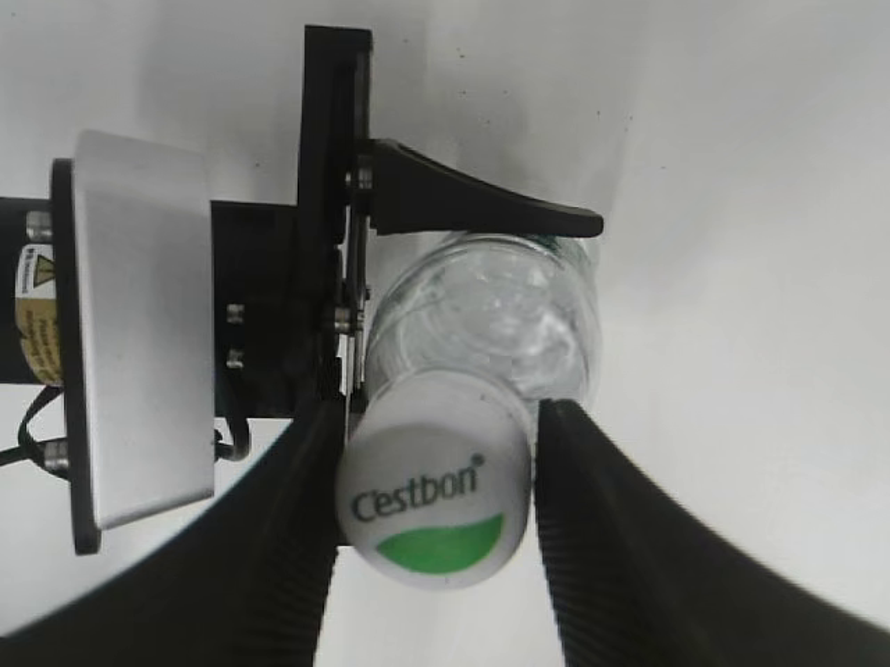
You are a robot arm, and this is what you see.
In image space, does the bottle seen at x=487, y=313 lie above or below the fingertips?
above
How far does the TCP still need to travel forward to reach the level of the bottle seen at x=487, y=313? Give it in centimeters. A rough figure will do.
4 cm
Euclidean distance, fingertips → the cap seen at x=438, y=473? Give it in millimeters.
21 mm
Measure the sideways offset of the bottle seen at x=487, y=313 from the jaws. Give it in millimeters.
right 11 mm
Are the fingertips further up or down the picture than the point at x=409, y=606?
up
